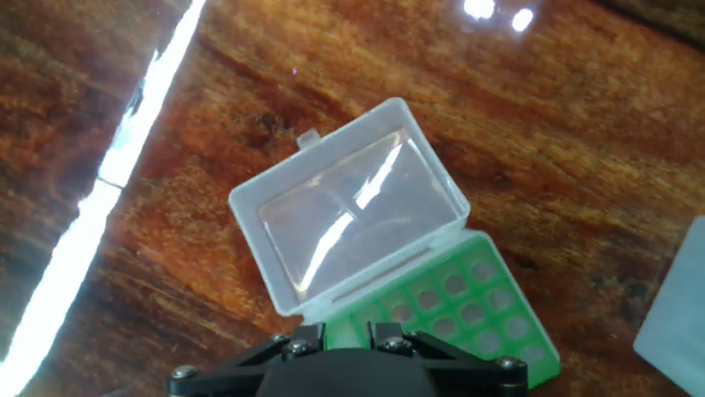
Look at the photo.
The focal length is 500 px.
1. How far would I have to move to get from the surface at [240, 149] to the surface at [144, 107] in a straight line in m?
about 0.087 meters
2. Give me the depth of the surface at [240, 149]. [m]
about 0.408 meters
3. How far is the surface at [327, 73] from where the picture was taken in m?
about 0.402 meters
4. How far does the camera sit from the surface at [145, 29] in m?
about 0.409 meters
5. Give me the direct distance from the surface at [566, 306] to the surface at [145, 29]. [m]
about 0.407 meters
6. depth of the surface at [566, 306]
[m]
about 0.397 meters
